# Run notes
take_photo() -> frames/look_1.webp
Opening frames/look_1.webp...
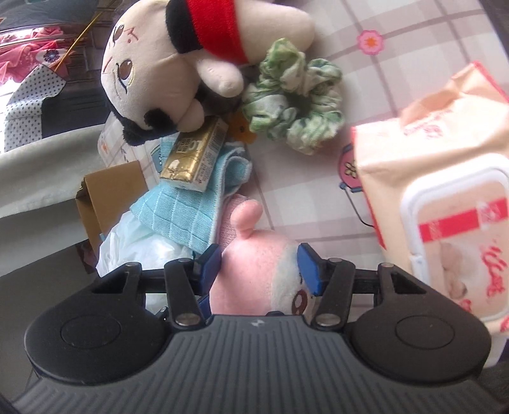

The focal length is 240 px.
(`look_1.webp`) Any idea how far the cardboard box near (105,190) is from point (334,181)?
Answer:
37.9 centimeters
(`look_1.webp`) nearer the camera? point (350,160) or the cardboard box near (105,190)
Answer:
Point (350,160)
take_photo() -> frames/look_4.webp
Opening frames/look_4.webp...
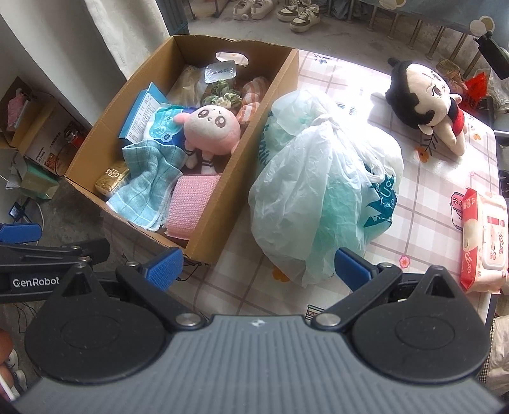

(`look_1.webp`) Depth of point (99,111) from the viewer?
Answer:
105.4 centimeters
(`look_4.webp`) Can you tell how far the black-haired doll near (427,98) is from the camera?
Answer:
31.0 centimeters
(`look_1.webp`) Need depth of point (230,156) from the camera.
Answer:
21.8 centimeters
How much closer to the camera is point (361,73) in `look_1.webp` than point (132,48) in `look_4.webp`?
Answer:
55.9 centimeters
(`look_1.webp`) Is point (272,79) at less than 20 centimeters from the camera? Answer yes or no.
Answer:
Yes
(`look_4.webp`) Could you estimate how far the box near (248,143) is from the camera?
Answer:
29.5 centimeters
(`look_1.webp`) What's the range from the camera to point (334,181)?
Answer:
19.3 centimeters
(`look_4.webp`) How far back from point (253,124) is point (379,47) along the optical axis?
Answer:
76.7 centimeters
